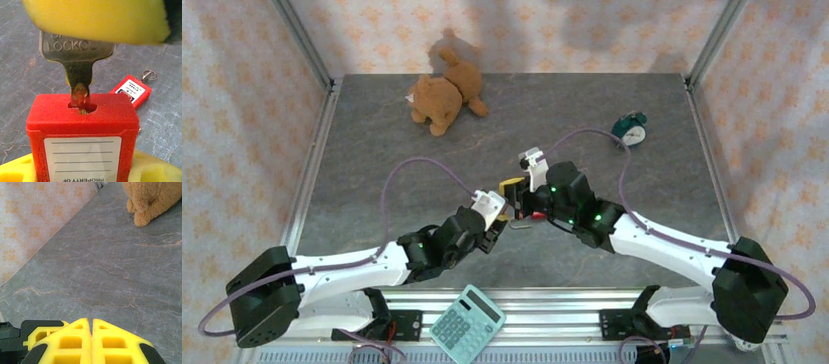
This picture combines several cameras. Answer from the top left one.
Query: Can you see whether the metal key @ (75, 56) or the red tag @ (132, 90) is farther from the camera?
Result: The red tag.
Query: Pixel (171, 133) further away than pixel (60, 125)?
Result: Yes.
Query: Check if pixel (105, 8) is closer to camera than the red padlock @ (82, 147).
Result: Yes.
